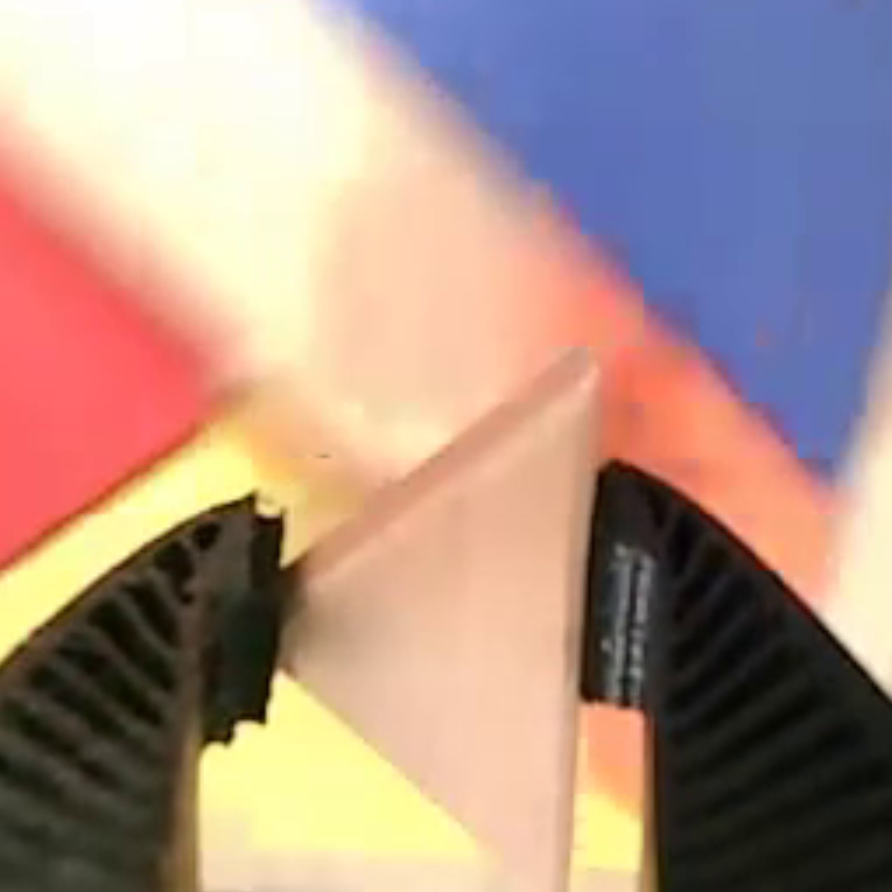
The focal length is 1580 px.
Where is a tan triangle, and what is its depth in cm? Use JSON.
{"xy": [435, 634], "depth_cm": 12.1}
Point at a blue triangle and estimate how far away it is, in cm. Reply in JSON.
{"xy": [715, 85], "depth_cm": 11.8}
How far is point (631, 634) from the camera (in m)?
0.116
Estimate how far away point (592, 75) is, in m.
0.118
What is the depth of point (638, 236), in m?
0.126
